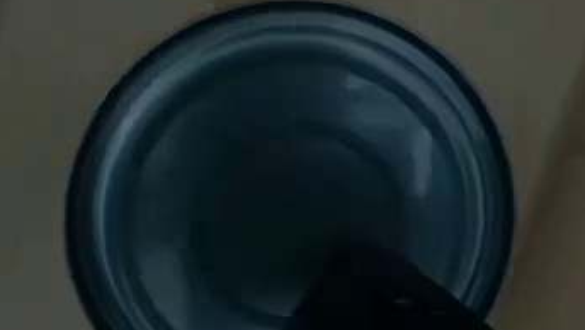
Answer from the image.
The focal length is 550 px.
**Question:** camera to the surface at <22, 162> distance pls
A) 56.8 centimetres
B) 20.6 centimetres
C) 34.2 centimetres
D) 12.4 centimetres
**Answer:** D

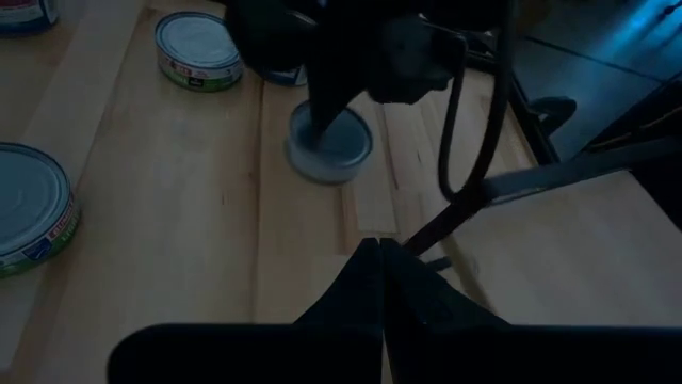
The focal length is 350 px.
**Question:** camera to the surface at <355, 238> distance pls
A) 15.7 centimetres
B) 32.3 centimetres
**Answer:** B

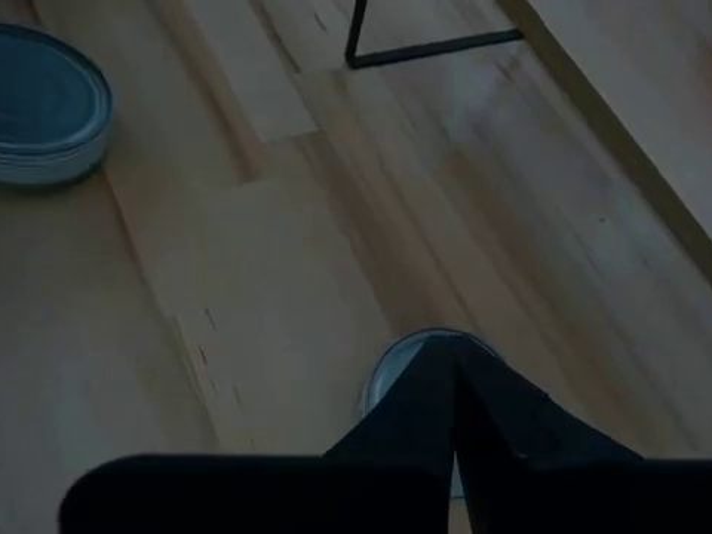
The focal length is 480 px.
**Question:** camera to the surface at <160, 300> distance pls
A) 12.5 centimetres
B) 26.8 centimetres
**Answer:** B

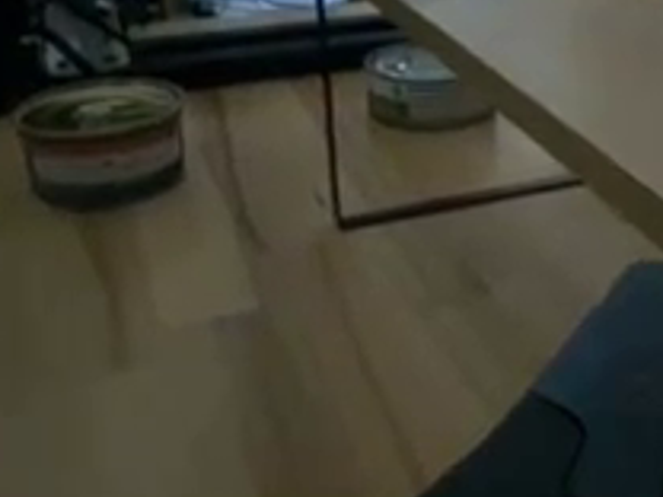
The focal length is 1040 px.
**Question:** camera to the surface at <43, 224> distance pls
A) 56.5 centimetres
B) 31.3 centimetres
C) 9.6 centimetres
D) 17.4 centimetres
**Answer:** A

